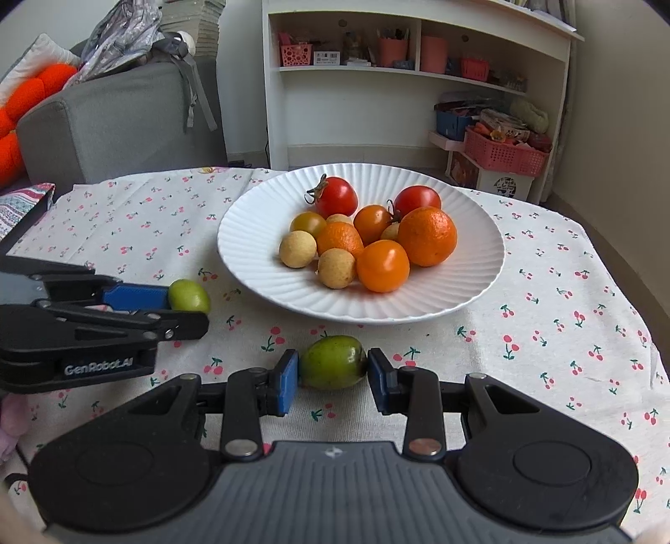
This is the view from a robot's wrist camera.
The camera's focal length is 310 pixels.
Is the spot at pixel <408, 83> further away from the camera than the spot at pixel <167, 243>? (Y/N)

Y

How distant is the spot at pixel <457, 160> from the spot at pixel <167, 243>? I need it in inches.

Roughly 46.2 in.

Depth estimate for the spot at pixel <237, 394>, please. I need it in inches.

Roughly 3.2 in.

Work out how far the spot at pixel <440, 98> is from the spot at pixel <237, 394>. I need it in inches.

54.8 in or so.

